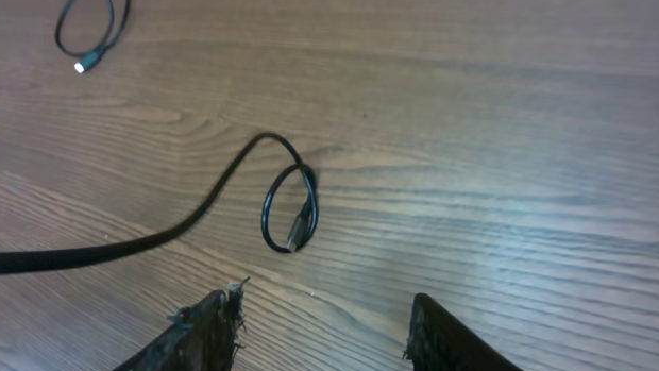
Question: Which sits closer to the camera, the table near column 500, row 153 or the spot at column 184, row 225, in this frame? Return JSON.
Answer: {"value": "table near column 500, row 153"}

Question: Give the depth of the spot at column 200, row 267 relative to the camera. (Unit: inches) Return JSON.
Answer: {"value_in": 12.1}

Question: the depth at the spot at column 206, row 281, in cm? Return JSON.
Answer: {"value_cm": 30.3}

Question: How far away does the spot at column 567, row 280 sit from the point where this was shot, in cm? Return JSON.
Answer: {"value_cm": 22.3}

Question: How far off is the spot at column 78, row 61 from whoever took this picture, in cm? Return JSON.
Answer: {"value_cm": 43.9}

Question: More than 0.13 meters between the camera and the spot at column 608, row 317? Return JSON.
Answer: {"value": true}

